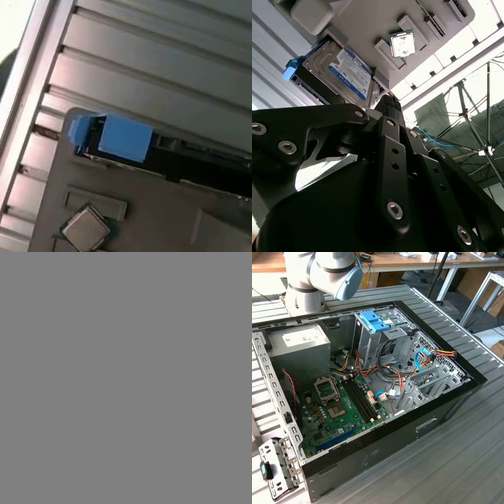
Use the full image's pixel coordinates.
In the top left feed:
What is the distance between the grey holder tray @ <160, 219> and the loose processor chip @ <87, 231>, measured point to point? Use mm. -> Roughly 69mm in a straight line.
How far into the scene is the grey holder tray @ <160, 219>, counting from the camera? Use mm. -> The camera is 366mm from the grey holder tray @ <160, 219>.
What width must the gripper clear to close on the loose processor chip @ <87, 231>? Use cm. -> Approximately 3.7cm.
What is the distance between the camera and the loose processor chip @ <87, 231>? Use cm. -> The depth is 35.3cm.
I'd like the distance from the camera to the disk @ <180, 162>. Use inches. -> Roughly 8.7in from the viewpoint.
